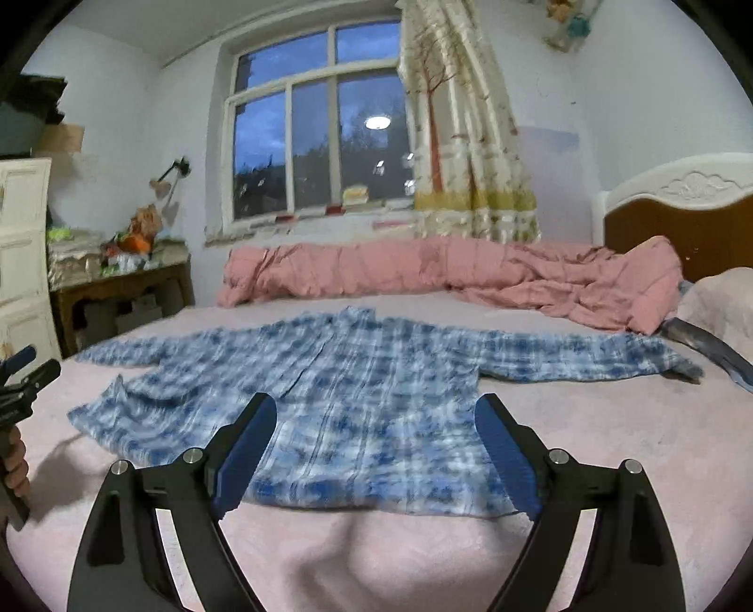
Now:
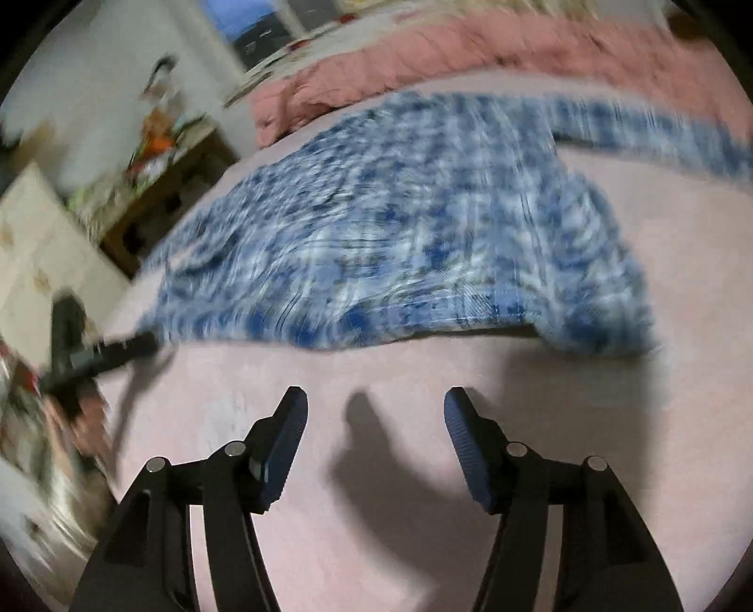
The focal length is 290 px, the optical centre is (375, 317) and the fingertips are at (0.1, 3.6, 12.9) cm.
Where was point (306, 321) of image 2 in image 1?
[269, 481]
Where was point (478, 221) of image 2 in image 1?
[413, 437]
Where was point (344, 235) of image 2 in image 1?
[305, 432]
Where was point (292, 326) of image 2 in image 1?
[257, 482]
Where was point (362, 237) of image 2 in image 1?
[319, 437]
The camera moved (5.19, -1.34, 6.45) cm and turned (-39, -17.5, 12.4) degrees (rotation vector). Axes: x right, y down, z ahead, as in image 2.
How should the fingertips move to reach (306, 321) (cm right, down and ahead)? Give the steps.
In image 1: (269, 481)
Lens distortion: too large to triangulate
Depth by eye: about 20.1 cm
Right of the camera = (x - centre x) * depth / focal length = (306 - 375) * 20.1 / 290 = -4.8 cm
Down from the camera = (y - centre y) * depth / focal length = (321 - 317) * 20.1 / 290 = 0.3 cm
From the fingertips = (right, down, depth) - fingertips = (-4.8, 0.3, 20.1) - (0.1, 3.6, 12.9) = (-4.9, -3.3, 7.2) cm
Is that point where the fingertips would close? no
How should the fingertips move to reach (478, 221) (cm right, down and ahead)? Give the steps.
In image 1: (413, 437)
Lens distortion: too large to triangulate
Depth by eye: about 21.4 cm
Right of the camera: about 8.3 cm
Down from the camera: about -7.8 cm
From the fingertips = (right, down, depth) - fingertips = (8.3, -7.8, 21.4) - (0.1, 3.6, 12.9) = (8.2, -11.4, 8.5) cm
Is that point where the fingertips would close? no
